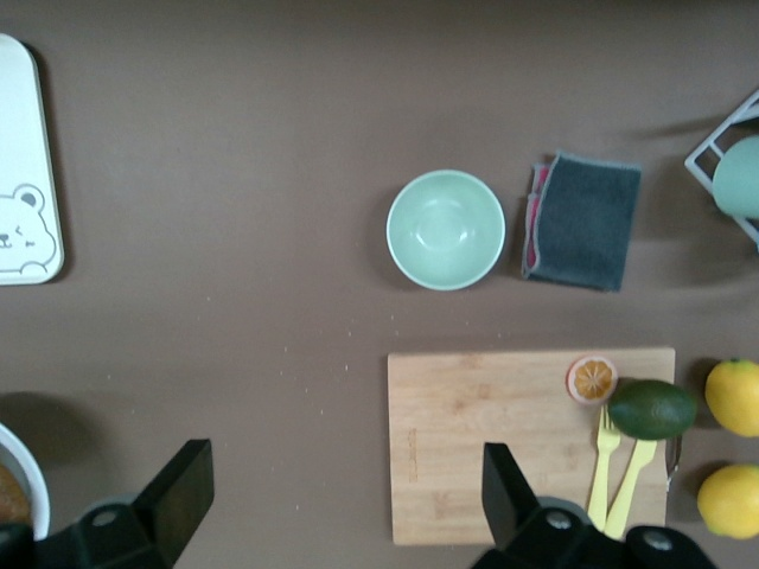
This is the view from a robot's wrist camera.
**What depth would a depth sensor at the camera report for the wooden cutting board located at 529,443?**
0.535 metres.

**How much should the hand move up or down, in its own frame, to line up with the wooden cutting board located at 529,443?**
Down by 0.167 metres.

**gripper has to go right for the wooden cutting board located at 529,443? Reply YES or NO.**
YES.

